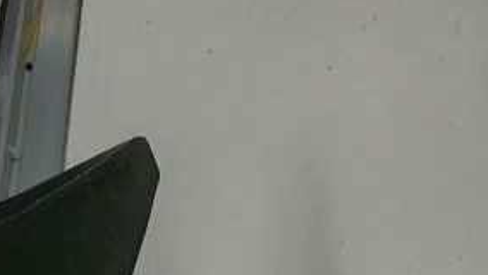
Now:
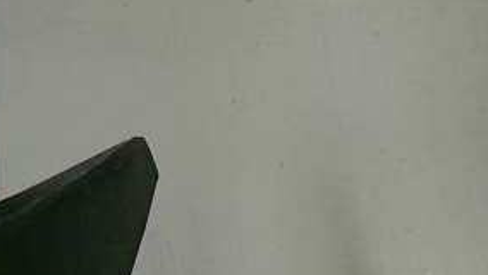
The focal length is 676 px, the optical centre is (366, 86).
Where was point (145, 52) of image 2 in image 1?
[222, 104]
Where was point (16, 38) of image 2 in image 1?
[98, 68]
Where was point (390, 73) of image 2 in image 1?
[459, 167]
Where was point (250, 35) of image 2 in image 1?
[327, 104]
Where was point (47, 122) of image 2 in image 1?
hidden
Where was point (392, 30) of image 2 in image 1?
[466, 123]
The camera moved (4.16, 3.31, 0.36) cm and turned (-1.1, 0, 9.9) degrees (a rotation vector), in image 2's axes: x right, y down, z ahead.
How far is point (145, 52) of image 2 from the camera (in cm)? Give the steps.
Same point in image 1: (222, 104)
Lens distortion: small
With the camera's turn undone = (222, 104) rotated by (1.1, 0, -9.9) degrees = (226, 116)
Parallax in x = 226 - 145 = 81 px
Pixels from centre = 226 - 366 = -140 px
Depth = (focal length × move right - pixels from centre × move ahead) / parallax = (676 × 4.16 - (-140) × 0.36) / 81 = (2812.16 - (-50.4)) / 81 = 2862.56 / 81 = 35.3 cm
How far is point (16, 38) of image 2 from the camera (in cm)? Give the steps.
Same point in image 1: (98, 68)
Lens distortion: small
With the camera's turn undone = (98, 68) rotated by (1.1, 0, -9.9) degrees = (98, 101)
Parallax in x = 98 - 16 = 82 px
Pixels from centre = 98 - 366 = -268 px
Depth = (focal length × move right - pixels from centre × move ahead) / parallax = (676 × 4.16 - (-268) × 0.36) / 82 = (2812.16 - (-96.48)) / 82 = 2908.64 / 82 = 35.5 cm
